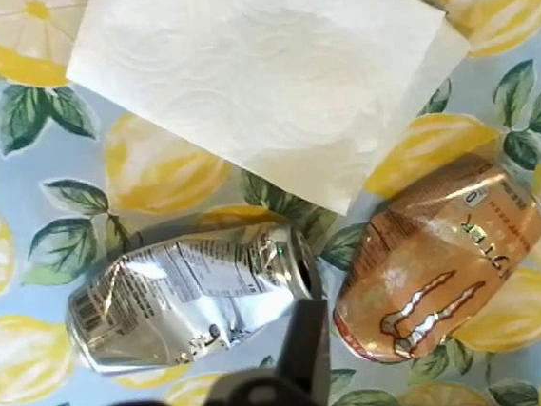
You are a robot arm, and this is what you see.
### I want to know how far the dented brown can at 438,261 is from the camera. In cm, please. No need to be exact.
41 centimetres

### I want to know how far the white paper towel at 261,52 is from the camera. In cm, please. No need to be exact.
42 centimetres

### I want to know how far the surface at 383,278 is from the camera. In cm, please. No need to be exact.
42 centimetres

### I want to know how far the surface at 533,55 is from the camera. In cm, please. No need to be exact.
41 centimetres

### I want to know how far the surface at 426,291 is from the camera. In cm, please. No need to be exact.
41 centimetres

### I want to know how far the surface at 262,258 is from the camera. In cm, please. No need to be exact.
42 centimetres

